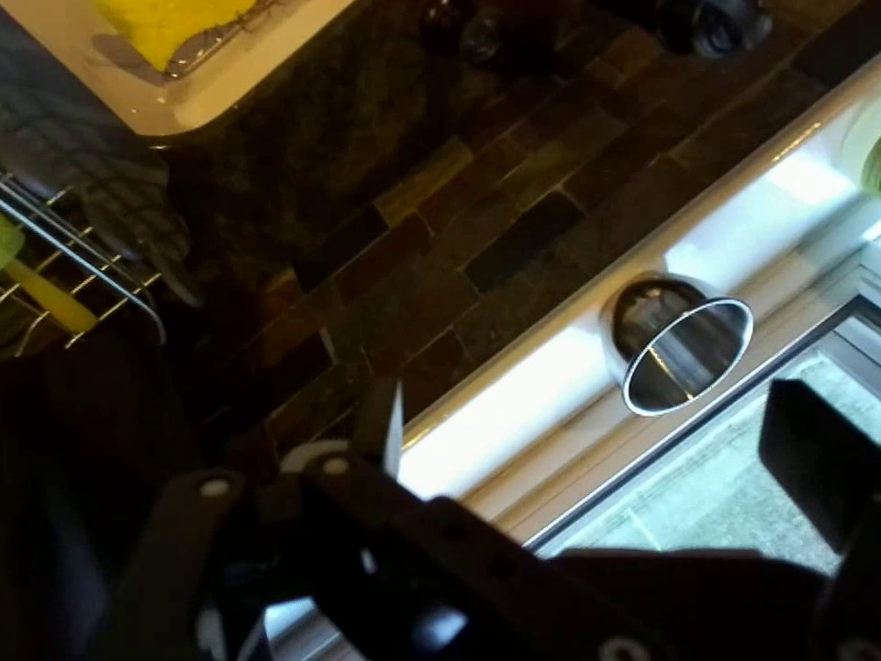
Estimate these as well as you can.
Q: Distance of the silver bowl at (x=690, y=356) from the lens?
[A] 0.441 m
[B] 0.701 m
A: [A] 0.441 m
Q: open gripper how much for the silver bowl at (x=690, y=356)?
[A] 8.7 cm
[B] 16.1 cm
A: [A] 8.7 cm
